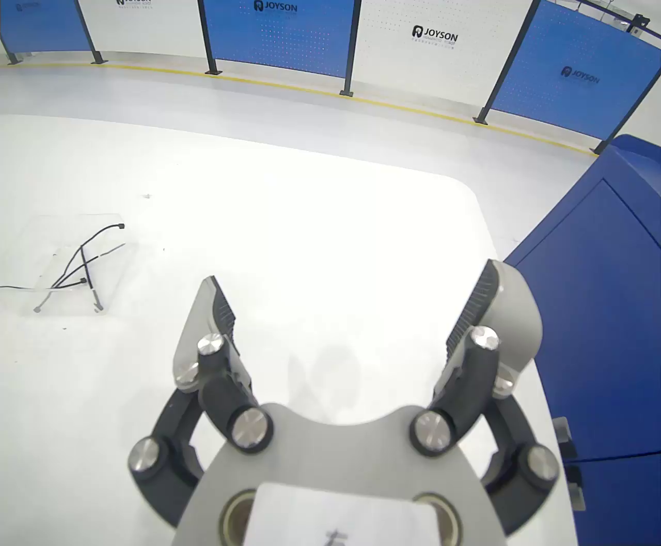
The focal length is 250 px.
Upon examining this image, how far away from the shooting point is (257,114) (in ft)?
6.880

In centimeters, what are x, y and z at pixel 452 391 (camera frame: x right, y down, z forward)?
(3.5, 3.6, 7.0)

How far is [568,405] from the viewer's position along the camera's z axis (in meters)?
0.238

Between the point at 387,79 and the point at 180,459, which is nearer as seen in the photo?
the point at 180,459

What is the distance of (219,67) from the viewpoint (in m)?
2.618

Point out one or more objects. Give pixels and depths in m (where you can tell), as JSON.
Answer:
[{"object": "blue cabinet", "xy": [594, 311], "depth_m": 0.251}, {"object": "clear sheet", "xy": [42, 232]}]

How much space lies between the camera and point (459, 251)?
12.17 inches

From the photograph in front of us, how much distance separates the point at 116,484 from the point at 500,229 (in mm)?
1730

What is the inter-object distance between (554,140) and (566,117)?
0.298 metres

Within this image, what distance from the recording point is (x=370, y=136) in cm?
203.6

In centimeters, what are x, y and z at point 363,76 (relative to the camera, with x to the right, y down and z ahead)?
(35.8, -195.7, 249.1)

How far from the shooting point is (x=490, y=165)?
1.906 m

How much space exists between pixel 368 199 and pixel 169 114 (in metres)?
2.408

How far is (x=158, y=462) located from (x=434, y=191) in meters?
0.421

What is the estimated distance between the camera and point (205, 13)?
2.223 metres

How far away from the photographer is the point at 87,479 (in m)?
0.141

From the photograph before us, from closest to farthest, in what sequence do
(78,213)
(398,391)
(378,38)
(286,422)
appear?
(286,422) → (398,391) → (78,213) → (378,38)
